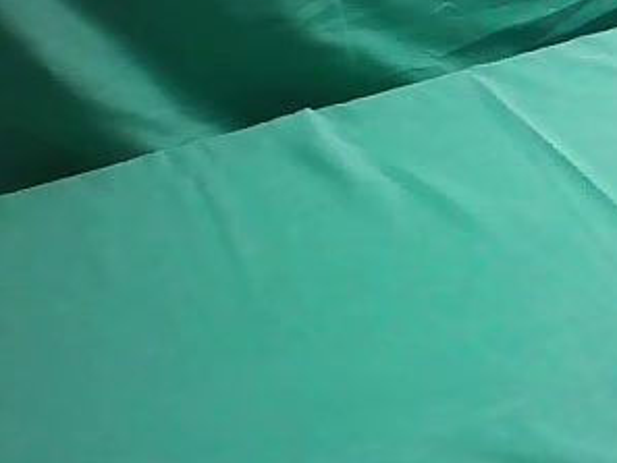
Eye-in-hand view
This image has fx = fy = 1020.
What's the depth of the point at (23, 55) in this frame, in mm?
Estimated at 735 millimeters.
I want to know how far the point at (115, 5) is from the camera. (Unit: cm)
I'd estimate 74.3 centimeters.
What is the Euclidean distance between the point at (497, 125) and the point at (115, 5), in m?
About 0.279 meters, straight-line.
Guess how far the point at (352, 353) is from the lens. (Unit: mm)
It's 528 millimeters away.
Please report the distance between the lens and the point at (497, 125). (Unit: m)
It's roughly 0.717 meters from the lens.
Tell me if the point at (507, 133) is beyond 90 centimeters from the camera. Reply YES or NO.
NO
